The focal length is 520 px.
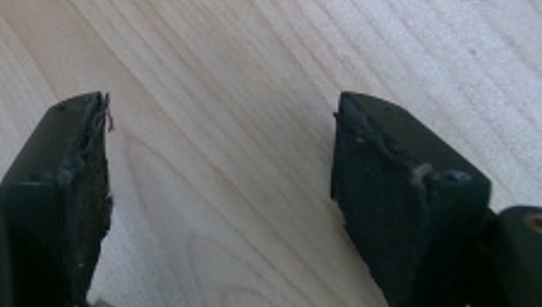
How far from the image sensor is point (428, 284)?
79 mm

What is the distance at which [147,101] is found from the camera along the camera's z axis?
136 mm

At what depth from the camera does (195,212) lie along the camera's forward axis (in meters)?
0.132

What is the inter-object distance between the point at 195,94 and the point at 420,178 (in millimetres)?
73

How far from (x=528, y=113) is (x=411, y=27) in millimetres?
30

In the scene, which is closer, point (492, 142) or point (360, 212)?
point (360, 212)

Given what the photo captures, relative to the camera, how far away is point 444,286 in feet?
0.261

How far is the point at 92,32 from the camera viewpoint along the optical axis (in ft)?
0.458

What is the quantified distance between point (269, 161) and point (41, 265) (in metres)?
0.069

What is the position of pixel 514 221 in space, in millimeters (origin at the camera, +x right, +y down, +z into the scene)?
(30, 8, 74)

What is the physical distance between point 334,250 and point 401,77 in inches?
1.67

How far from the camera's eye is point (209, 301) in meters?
0.130

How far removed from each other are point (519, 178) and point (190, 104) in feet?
0.246

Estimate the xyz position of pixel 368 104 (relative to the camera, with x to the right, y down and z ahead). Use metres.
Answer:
(0.016, -0.009, 0.095)

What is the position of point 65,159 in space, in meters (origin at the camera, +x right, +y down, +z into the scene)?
(-0.029, 0.001, 0.071)

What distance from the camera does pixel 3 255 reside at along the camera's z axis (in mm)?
58

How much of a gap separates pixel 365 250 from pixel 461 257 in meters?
0.019

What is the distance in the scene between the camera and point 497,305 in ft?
0.238

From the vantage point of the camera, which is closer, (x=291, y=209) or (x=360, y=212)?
(x=360, y=212)

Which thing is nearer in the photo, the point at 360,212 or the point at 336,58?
the point at 360,212

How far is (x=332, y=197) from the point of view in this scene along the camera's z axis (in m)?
0.126
